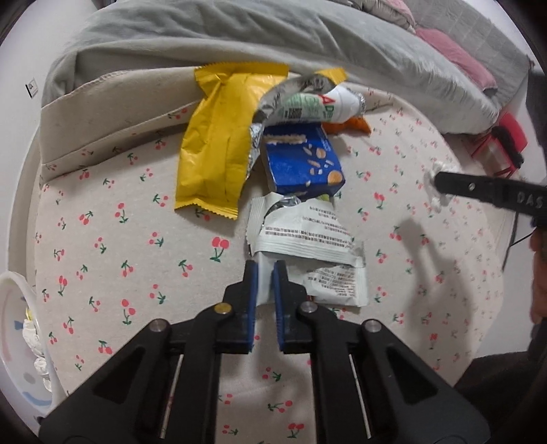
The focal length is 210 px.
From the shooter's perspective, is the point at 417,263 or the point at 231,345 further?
the point at 417,263

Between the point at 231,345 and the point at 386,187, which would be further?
the point at 386,187

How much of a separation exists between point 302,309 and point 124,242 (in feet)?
0.448

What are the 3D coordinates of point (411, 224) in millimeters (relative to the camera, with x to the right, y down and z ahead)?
(146, 9, 173)

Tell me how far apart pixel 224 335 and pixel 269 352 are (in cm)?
7.4

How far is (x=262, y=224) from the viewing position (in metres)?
0.137

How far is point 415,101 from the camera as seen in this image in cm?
30.0

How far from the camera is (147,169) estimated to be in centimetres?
16.1

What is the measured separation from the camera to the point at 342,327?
7.0cm

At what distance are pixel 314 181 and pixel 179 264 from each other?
11.2cm

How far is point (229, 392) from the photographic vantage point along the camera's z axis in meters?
0.103

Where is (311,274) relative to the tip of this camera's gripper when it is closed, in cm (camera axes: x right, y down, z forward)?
(3.1, 0.5, 0.4)

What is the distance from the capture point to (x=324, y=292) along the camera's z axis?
13.3 cm

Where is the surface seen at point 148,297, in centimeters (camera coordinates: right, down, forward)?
(-8.1, 5.8, 12.2)

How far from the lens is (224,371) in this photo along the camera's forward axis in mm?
110

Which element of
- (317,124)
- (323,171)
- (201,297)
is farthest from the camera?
(317,124)

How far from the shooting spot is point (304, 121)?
157 millimetres

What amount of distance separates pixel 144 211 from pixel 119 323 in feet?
0.294

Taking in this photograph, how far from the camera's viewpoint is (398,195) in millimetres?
185

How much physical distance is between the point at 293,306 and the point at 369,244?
0.108 meters

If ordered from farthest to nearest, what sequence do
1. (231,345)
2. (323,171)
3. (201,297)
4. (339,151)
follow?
(339,151) > (323,171) > (201,297) > (231,345)

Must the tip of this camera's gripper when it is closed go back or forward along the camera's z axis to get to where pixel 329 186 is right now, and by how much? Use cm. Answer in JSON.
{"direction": "forward", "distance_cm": 2.1}

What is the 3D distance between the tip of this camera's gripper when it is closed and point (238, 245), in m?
0.028

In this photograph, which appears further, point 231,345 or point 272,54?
point 272,54

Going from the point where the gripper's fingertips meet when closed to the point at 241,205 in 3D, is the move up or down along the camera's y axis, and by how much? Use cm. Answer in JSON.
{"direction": "up", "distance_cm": 4.3}

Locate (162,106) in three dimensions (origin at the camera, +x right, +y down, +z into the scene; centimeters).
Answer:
(-8.4, -8.9, 13.9)

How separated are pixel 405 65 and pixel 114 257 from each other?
456 mm
